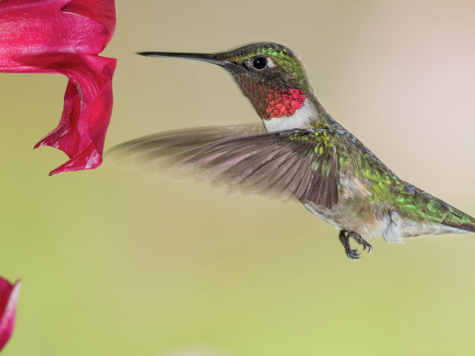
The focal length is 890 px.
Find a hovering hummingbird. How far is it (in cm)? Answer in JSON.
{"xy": [296, 157], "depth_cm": 18.7}
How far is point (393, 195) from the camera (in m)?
0.215
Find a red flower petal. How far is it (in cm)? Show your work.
Location: (83, 109)
Edge pixels: (75, 170), (89, 56)
Size in pixels = √((89 − 75)² + (170 − 56)²) = 115 px
Physical size ≈ 2.0 cm
Depth = focal length × physical size ÷ size in pixels = 890 × 2.0 ÷ 115 = 15.5 cm
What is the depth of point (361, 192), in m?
0.207
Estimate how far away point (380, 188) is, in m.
0.213
